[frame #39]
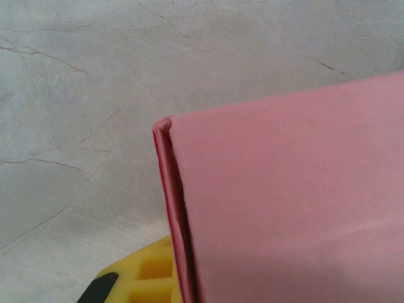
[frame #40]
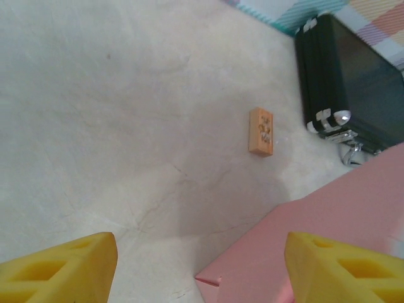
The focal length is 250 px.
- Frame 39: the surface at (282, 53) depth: 154 mm
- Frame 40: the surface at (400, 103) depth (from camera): 489 mm
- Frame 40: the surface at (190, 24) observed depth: 314 mm
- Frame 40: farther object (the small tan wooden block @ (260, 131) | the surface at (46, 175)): the small tan wooden block @ (260, 131)
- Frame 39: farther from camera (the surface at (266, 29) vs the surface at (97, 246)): the surface at (266, 29)
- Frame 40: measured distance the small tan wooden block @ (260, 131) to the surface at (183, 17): 173 mm
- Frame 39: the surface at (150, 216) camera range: 136 mm
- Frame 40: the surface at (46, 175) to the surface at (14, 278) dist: 143 mm
